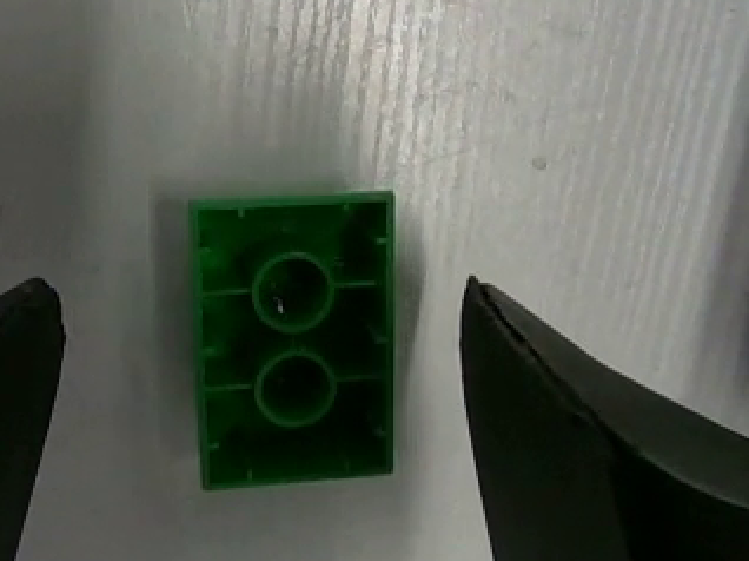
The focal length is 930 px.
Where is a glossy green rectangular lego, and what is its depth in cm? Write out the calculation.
Position in the image: (293, 371)
Edge pixels: (292, 197), (300, 479)
Size in the image = √((300 − 292)² + (479 − 197)²) = 282 px
Real size ≈ 4.6 cm
Distance = focal length × real size ÷ size in the image = 930 × 4.6 ÷ 282 = 15.2 cm
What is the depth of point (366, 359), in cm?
15.1
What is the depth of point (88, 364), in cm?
16.4
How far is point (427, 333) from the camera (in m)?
0.172
